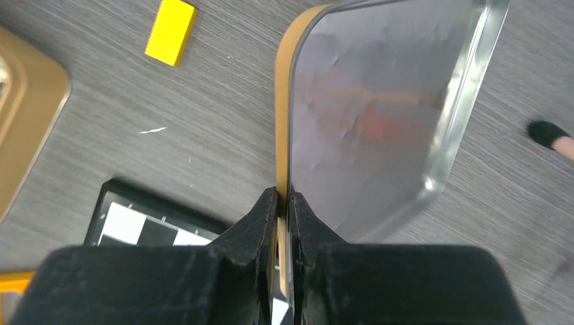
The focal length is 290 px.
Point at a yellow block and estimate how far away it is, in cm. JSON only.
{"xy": [166, 43], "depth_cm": 23.9}
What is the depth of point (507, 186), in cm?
28.7
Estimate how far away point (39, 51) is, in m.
0.248
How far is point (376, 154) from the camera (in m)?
0.210
